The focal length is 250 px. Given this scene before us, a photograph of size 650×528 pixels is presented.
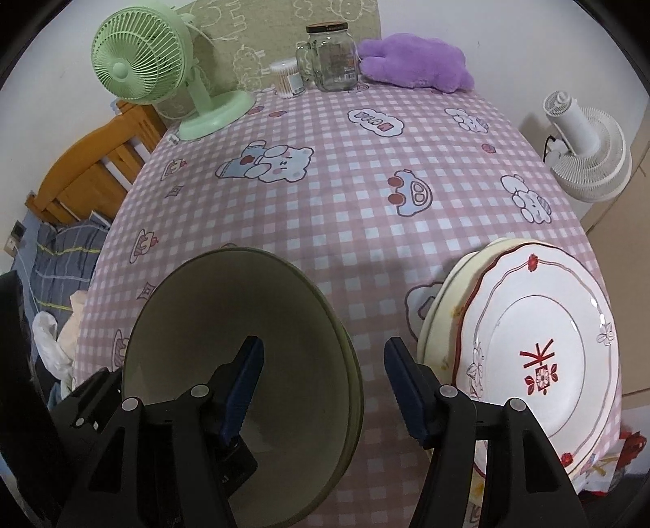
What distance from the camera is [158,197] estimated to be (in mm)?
306

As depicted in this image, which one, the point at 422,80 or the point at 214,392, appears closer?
the point at 214,392

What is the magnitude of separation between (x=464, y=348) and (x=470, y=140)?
0.999ft

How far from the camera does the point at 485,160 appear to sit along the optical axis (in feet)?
0.808

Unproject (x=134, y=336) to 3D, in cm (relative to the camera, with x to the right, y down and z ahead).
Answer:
(-10.5, 3.2, 10.8)

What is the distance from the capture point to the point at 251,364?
94mm

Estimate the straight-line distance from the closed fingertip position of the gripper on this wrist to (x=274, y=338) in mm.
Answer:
28

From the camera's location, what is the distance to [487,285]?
0.430ft

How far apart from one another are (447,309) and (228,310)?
0.418 feet

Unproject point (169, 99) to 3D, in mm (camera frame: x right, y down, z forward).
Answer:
(-379, -442, 409)

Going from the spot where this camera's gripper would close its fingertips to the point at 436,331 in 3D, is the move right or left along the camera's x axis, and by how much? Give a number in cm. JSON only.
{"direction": "right", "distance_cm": 6.7}

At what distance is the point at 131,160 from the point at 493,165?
2.813 ft

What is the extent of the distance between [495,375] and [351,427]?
0.122 meters

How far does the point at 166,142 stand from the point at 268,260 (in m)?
0.513

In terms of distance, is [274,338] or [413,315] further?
[413,315]

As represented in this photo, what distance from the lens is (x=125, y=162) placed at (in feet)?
1.694

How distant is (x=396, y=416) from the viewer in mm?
154

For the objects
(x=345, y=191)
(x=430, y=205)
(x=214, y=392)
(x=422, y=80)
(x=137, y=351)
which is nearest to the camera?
(x=214, y=392)

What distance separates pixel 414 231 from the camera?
0.216 m

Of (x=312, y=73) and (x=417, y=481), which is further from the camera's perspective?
(x=312, y=73)

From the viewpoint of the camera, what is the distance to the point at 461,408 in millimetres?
62

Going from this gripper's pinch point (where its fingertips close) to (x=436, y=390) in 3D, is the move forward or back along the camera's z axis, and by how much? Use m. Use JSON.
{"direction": "back", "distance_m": 0.055}

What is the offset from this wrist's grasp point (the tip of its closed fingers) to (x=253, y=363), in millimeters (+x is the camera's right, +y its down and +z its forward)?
(-30, -2, -33)

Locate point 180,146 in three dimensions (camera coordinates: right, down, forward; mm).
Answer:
(-266, -248, 367)

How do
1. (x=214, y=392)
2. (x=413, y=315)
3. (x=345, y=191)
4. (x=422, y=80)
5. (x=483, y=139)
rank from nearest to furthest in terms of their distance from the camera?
(x=214, y=392) < (x=413, y=315) < (x=345, y=191) < (x=483, y=139) < (x=422, y=80)

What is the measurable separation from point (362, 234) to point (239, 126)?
310 mm

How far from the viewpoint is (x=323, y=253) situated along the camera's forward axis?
0.219 meters
